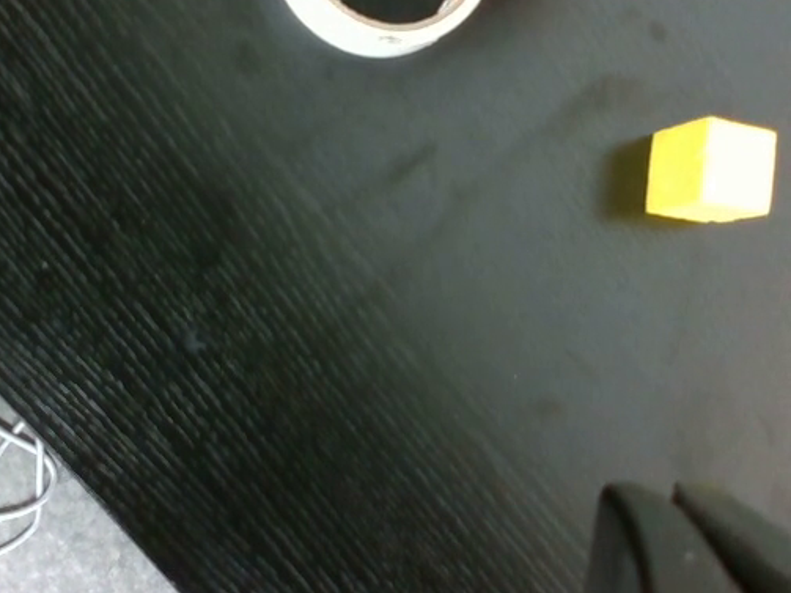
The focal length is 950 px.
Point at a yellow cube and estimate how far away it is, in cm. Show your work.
Position in the image: (713, 164)
Edges: (707, 220), (716, 118)
Apparent size = sqrt((716 - 707)^2 + (220 - 118)^2) = 102 px
Actual size ≈ 4.5 cm
Distance = focal length * actual size / apparent size = 950 * 4.5 / 102 = 41.9 cm
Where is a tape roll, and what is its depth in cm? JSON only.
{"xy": [338, 25], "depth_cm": 38.1}
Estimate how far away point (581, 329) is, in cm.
42.7
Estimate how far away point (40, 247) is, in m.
0.351
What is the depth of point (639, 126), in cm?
44.0
